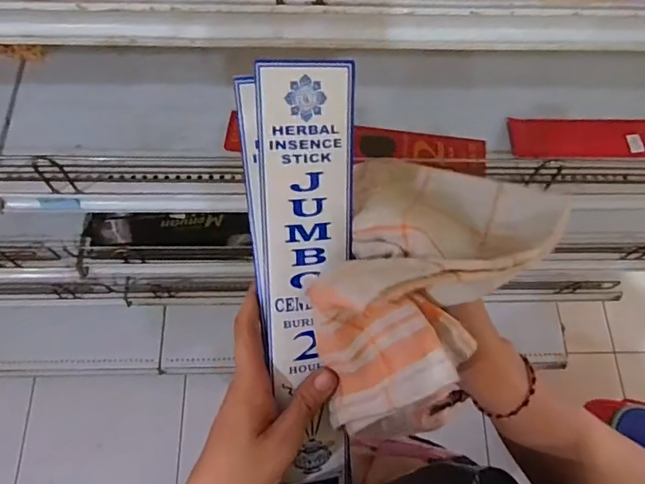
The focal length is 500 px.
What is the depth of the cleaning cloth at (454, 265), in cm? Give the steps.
Endpoints: (451, 170), (356, 432)
Actual size ≈ 17.4 cm
Size in pixels = sqrt((451 - 356)^2 + (432 - 170)^2) = 279 px
Depth = focal length * actual size / size in pixels = 500 * 17.4 / 279 = 31.2 cm
